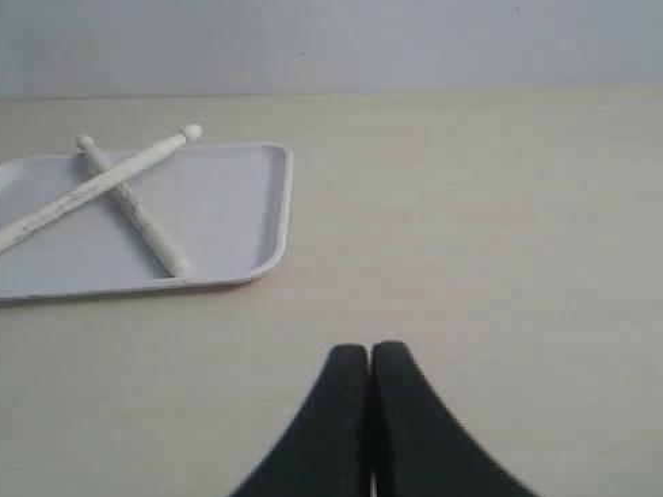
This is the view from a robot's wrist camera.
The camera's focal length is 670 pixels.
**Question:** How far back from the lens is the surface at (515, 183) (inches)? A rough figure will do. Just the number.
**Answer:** 21

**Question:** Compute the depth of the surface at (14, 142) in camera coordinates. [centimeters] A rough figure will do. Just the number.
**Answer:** 66

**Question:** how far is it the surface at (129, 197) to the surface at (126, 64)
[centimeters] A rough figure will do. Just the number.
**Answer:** 25

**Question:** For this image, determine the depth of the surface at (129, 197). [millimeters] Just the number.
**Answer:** 516

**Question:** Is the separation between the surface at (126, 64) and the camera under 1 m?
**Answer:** yes

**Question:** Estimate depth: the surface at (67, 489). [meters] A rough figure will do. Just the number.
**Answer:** 0.33

